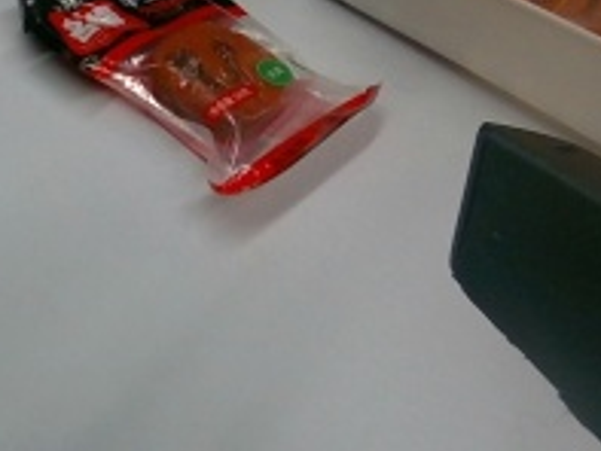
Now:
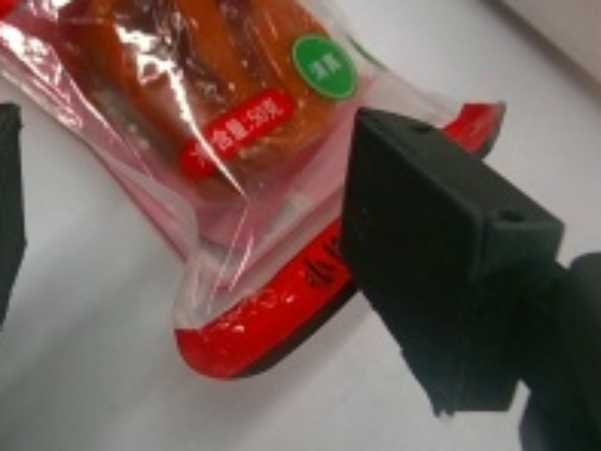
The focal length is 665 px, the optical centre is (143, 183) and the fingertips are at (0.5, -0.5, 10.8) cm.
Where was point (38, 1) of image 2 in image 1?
[129, 61]
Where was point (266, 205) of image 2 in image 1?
[251, 140]
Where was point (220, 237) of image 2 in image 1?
[226, 147]
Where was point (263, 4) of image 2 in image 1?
[240, 48]
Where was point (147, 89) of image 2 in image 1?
[185, 91]
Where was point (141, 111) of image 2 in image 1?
[182, 100]
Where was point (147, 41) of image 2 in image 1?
[182, 71]
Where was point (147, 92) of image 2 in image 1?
[185, 92]
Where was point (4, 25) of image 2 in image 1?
[115, 73]
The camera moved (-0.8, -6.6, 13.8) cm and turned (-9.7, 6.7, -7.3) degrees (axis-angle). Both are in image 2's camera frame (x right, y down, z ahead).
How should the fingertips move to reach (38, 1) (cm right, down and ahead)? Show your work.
Same point in image 1: (129, 61)
Lens distortion: small
With the camera's turn undone = (129, 61) rotated by (9.7, -6.7, 7.3) degrees = (72, -68)
Shift in y = -68 - 1 = -69 px
Pixels from centre = -68 - 183 = -251 px
Depth = (focal length * move down - pixels from centre * move ahead) / shift = (665 * (-6.6) - (-251) * 13.8) / (-69) = (-4389 - (-3463.8)) / (-69) = -925.2 / (-69) = 13.4 cm
Right of the camera = (x - centre x) * depth / focal length = (38 - 143) * 13.4 / 665 = -2.1 cm
Down from the camera = (y - centre y) * depth / focal length = (1 - 183) * 13.4 / 665 = -3.7 cm
From the fingertips = (right, down, depth) - fingertips = (-2.1, -3.7, 13.4) - (0.5, -0.5, 10.8) = (-2.6, -3.2, 2.6) cm
If I closed now, would that point be between the fingertips? no
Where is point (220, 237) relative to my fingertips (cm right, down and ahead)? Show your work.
Same point in image 1: (226, 147)
Lens distortion: small
With the camera's turn undone = (226, 147) rotated by (9.7, -6.7, 7.3) degrees = (160, 39)
Shift in y = 39 - 237 = -198 px
Pixels from centre = 39 - 183 = -144 px
Depth = (focal length * move down - pixels from centre * move ahead) / shift = (665 * (-6.6) - (-144) * 13.8) / (-198) = (-4389 - (-1987.2)) / (-198) = -2401.8 / (-198) = 12.1 cm
Right of the camera = (x - centre x) * depth / focal length = (220 - 143) * 12.1 / 665 = 1.4 cm
Down from the camera = (y - centre y) * depth / focal length = (237 - 183) * 12.1 / 665 = 1.0 cm
From the fingertips = (right, down, depth) - fingertips = (1.4, 1.0, 12.1) - (0.5, -0.5, 10.8) = (0.9, 1.5, 1.3) cm
If I closed now, would that point be between the fingertips? maybe
